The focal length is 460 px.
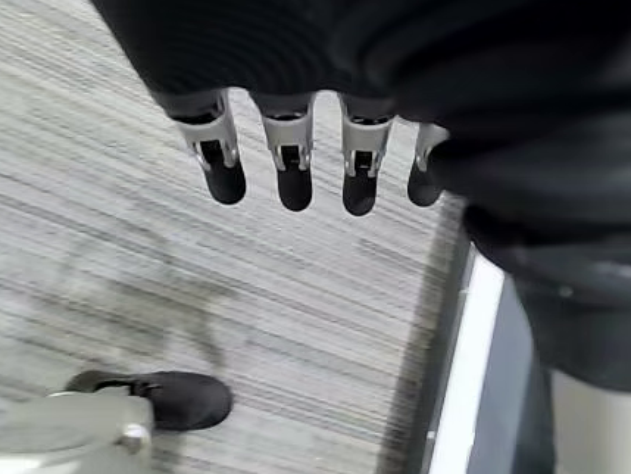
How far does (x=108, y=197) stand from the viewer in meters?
0.632

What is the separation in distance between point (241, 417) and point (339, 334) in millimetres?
176

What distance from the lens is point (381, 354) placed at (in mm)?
695

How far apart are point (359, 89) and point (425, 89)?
0.025 metres

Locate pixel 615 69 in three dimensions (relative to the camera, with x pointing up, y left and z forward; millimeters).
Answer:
(17, -30, 44)

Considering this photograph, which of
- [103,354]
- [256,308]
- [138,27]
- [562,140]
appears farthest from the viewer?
[256,308]

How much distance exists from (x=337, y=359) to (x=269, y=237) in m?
0.207

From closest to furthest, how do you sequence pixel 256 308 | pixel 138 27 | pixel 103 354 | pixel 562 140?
pixel 562 140, pixel 138 27, pixel 103 354, pixel 256 308

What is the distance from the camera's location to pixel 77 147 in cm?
63.3

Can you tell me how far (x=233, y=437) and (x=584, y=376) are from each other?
621 mm

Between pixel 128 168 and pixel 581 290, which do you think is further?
pixel 128 168

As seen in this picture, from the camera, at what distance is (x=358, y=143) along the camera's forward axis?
0.140 metres

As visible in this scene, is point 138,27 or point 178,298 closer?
point 138,27

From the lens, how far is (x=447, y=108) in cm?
6.1

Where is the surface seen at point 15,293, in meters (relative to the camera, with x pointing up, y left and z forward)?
(-0.069, 0.354, 0.583)

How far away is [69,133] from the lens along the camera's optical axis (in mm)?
634

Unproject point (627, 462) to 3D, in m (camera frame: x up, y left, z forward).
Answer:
(-0.041, -0.056, 0.076)

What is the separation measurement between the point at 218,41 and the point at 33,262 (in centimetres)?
61.1

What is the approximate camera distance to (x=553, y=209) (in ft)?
0.188

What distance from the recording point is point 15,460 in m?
0.238

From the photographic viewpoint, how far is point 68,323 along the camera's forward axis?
0.592 metres

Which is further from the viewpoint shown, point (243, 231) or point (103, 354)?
point (243, 231)

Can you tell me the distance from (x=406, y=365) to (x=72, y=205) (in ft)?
1.693
